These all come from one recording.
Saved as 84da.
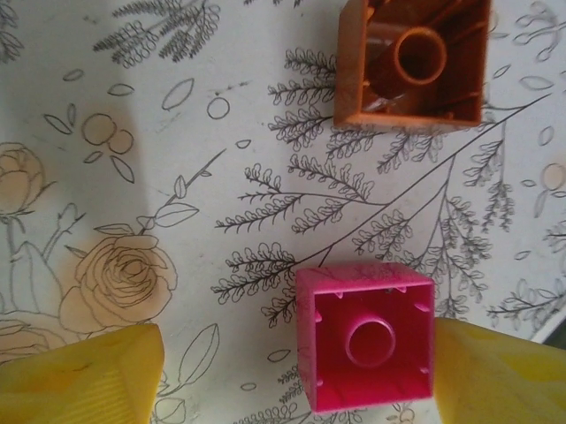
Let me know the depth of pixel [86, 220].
Roughly 9.3 cm.
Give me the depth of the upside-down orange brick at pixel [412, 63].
I'd say 9.0 cm.
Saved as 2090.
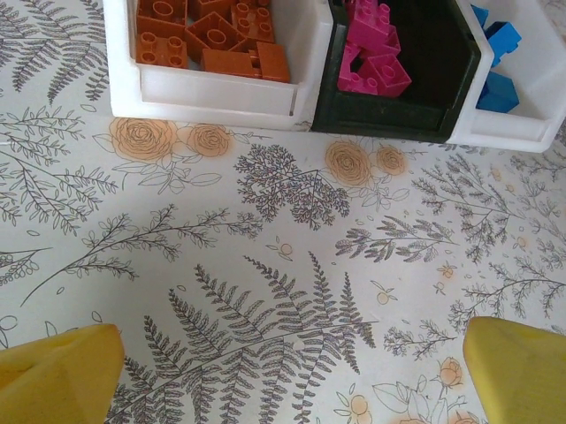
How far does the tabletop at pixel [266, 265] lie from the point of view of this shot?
Depth: 21.2 cm.
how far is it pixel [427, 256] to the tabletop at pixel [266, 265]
12.6 cm
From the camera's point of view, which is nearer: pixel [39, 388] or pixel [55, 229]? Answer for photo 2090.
The nearer one is pixel [39, 388].
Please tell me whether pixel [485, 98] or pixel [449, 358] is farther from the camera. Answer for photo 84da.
My answer is pixel [485, 98].
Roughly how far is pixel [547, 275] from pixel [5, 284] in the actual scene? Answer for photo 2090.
Just about 38.2 cm.
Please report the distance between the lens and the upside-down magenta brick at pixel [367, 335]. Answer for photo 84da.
9.3 cm.
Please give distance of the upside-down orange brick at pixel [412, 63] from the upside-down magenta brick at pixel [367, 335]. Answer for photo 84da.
Estimated: 7.4 cm.
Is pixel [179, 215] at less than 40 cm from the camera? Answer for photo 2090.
yep
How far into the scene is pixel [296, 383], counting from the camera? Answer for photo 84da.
10.5 cm.
